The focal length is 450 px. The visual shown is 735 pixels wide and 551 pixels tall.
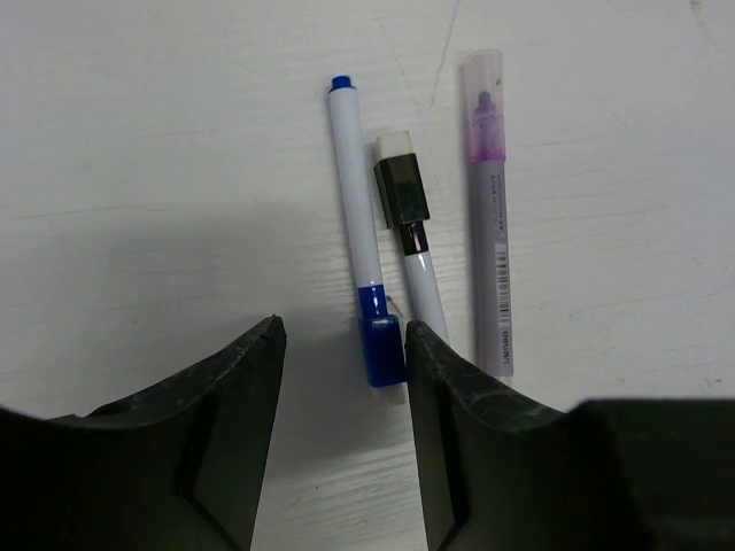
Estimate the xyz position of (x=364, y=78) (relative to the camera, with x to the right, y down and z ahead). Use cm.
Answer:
(0.2, -7.1, 15.9)

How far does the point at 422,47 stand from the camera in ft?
0.530

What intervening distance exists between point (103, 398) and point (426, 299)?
4.38 inches

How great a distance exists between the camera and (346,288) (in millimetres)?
158

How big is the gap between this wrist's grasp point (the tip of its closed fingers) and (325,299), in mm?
14

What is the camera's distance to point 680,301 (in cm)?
17.7

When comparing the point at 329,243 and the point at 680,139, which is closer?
the point at 329,243

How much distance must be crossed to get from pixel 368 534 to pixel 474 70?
0.168 meters

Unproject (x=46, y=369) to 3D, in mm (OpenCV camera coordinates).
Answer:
(-100, 29, 143)

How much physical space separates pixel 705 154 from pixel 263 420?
0.643ft

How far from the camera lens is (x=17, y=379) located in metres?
0.142

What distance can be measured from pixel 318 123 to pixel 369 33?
3.7 cm

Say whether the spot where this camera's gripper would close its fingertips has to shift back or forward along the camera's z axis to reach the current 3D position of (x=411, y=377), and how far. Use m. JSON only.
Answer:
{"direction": "back", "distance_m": 0.019}

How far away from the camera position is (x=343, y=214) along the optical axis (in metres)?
0.158

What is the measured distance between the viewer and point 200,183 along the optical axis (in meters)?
0.150

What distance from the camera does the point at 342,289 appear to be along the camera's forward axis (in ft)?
0.516

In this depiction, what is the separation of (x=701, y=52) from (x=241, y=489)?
0.228 meters

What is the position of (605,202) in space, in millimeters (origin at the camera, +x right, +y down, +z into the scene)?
(95, -30, 173)

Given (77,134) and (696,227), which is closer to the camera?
(77,134)

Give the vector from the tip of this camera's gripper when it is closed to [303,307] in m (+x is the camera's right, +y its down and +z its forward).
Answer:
(-0.014, -0.007, 0.006)

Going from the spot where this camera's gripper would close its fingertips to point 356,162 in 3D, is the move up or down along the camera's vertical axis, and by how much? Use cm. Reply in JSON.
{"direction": "up", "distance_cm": 5.7}

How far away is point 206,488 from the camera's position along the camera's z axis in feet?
0.260

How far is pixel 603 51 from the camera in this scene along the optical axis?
0.173 meters

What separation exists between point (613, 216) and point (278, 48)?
13.9 cm

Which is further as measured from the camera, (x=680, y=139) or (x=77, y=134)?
(x=680, y=139)
